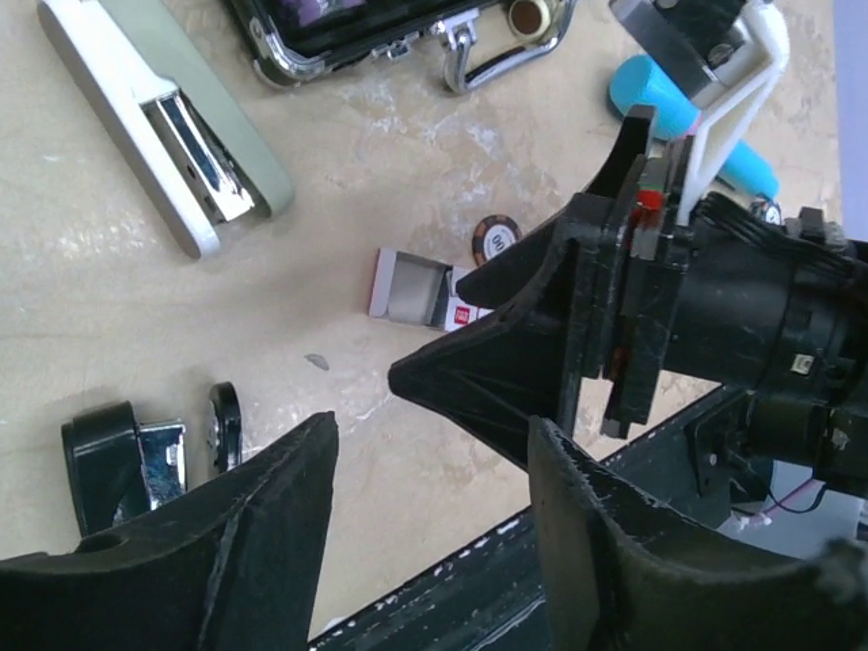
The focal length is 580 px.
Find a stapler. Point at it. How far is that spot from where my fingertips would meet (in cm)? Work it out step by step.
Where the fingertips would meet: at (431, 426), depth ~ 14.8 cm
Stapler: at (197, 152), depth ~ 23.2 cm
Ahead = object depth - fingertip depth = 23.2 - 14.8 = 8.4 cm
Right of the fingertips ~ -9.9 cm
Down from the fingertips ~ -9.6 cm
Total distance = sqrt(ahead**2 + right**2 + down**2) = sqrt(8.4**2 + (-9.9)**2 + (-9.6)**2) = 16.1 cm
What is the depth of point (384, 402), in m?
0.32
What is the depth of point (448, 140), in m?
0.34
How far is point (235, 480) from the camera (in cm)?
9.8
